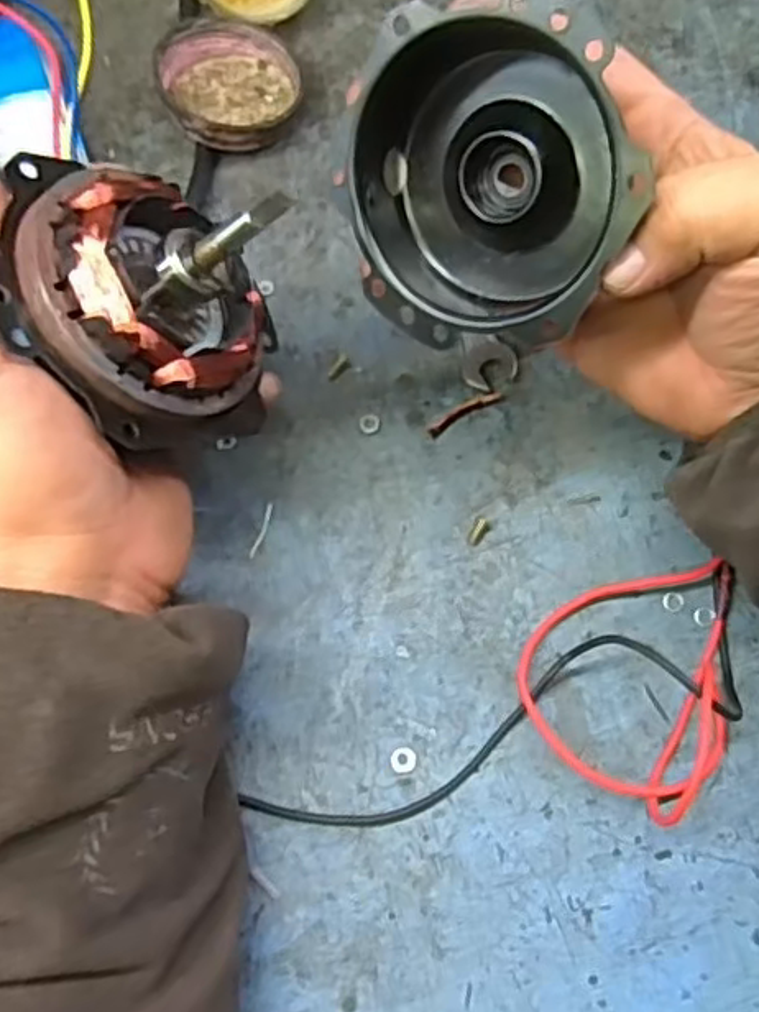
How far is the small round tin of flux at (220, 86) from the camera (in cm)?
42.0
